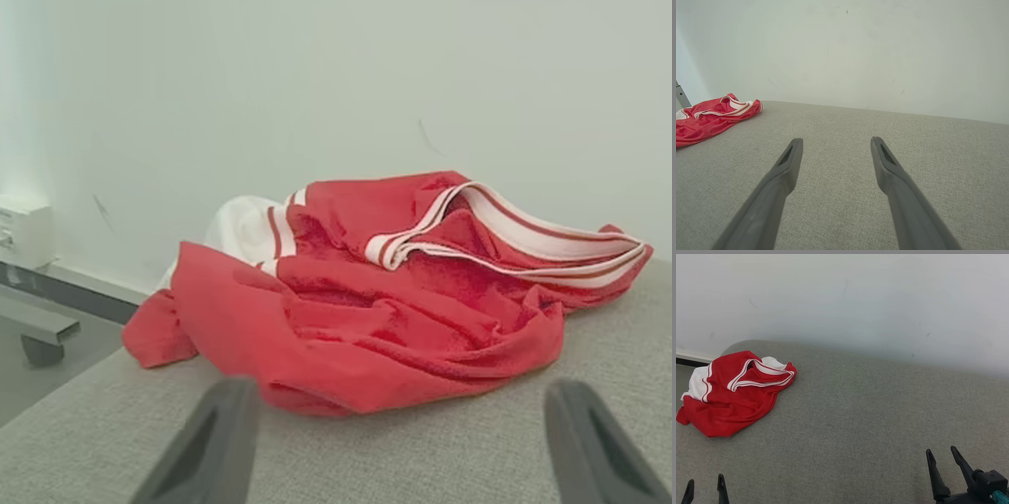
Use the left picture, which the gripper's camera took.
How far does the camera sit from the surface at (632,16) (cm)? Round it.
Close to 67cm.
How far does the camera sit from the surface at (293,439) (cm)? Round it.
Estimated at 31cm.
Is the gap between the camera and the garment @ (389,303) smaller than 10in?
no
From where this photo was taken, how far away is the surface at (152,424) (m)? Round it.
It's about 0.33m away.
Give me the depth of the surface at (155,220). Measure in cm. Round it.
Close to 100cm.
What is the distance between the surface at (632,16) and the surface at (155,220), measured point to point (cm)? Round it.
About 63cm apart.
